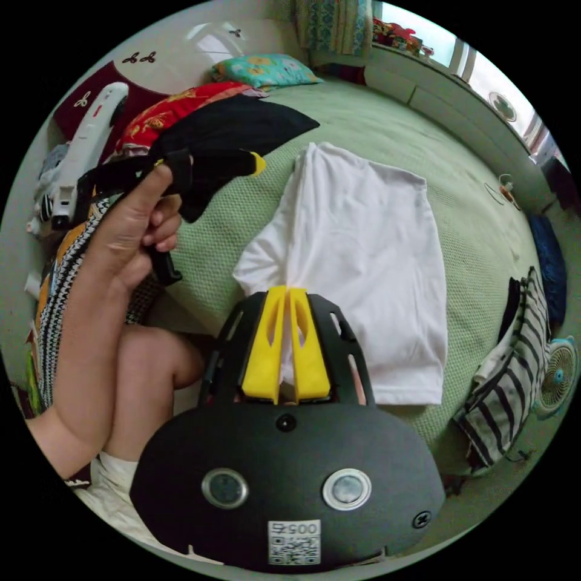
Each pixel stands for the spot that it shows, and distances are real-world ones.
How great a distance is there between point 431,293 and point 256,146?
0.420 meters

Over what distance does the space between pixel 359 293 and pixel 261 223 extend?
0.179 m

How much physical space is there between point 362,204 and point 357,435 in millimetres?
295

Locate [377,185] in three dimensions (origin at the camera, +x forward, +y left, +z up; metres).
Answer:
(0.255, -0.165, 0.204)

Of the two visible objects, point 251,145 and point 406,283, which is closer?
point 406,283

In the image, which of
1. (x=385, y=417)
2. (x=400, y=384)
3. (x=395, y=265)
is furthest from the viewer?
(x=395, y=265)

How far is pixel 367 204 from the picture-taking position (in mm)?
242

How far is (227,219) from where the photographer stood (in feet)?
0.852

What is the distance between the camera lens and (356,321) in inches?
7.59

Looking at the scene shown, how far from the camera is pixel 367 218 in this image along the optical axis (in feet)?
0.773

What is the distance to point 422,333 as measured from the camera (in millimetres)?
186

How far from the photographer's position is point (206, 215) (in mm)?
266

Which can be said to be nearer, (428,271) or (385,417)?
(385,417)

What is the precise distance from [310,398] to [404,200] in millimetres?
356

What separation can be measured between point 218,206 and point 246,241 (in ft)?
0.335

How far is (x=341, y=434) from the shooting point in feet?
0.132

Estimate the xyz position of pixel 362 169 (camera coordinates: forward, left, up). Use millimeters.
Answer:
(259, -141, 240)

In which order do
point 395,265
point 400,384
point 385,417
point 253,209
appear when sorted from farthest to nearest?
point 253,209 → point 395,265 → point 400,384 → point 385,417

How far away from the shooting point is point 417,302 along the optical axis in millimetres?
203

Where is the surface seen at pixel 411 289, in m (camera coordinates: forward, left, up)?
(0.209, -0.178, 0.006)

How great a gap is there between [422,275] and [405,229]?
84 mm

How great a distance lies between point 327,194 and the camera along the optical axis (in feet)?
0.773

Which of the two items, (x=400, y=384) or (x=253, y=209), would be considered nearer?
(x=400, y=384)
